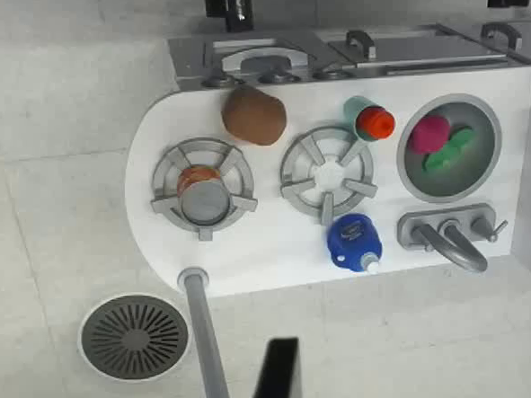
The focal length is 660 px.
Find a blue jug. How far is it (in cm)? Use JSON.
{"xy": [354, 241], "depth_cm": 95.9}
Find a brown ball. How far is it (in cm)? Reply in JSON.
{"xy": [254, 117], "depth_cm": 78.3}
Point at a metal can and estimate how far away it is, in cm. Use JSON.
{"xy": [204, 199], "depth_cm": 82.6}
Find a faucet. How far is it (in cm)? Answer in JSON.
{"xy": [455, 241], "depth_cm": 99.4}
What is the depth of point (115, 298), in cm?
141.3
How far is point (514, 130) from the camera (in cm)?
97.4
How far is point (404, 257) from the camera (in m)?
1.025
